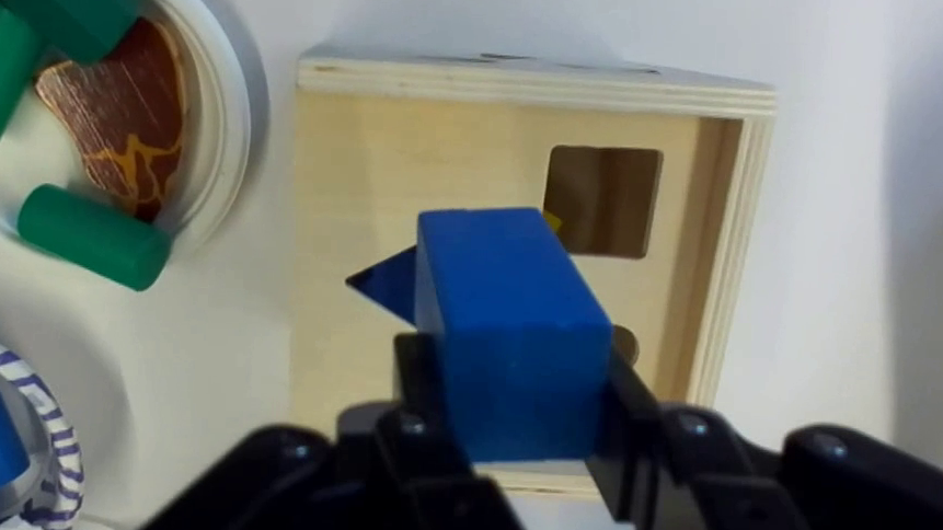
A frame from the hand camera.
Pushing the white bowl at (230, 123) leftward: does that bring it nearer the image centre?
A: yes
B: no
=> B: no
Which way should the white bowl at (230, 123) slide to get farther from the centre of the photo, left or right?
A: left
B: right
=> A: left
